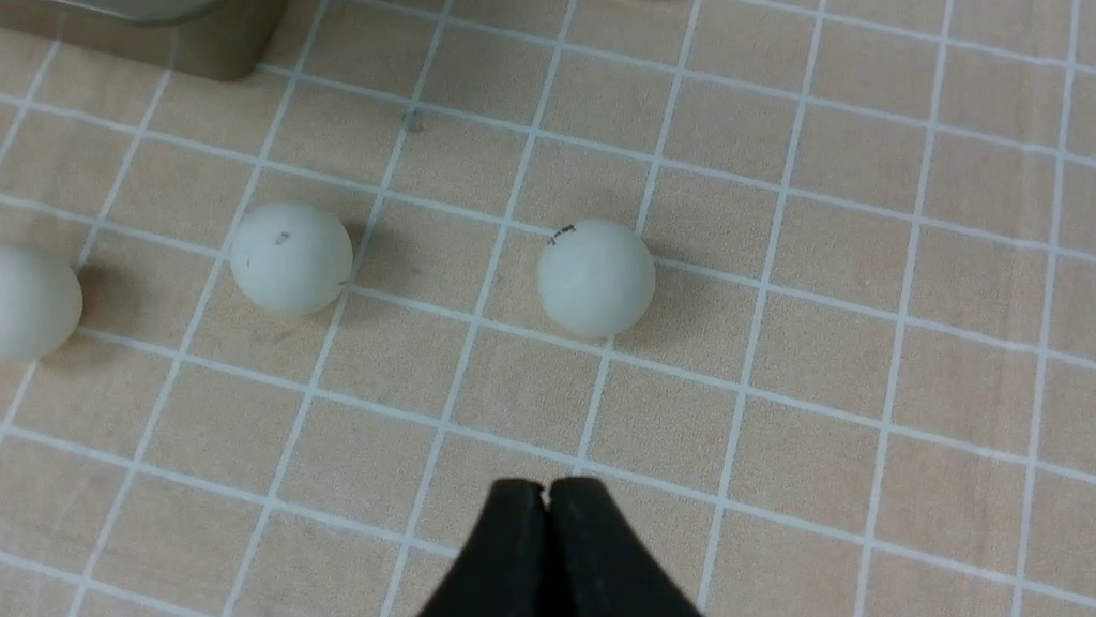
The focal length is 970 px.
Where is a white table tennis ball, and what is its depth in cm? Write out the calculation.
Position in the image: (595, 268)
Endpoints: (536, 279), (654, 279)
Apparent span = 654 - 536 = 118 px
Actual span ≈ 3.8 cm
Distance from the camera = focal length * actual span / apparent span = 970 * 3.8 / 118 = 31.2 cm
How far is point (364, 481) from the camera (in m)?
0.323
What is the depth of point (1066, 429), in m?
0.327
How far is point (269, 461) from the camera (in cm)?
32.6
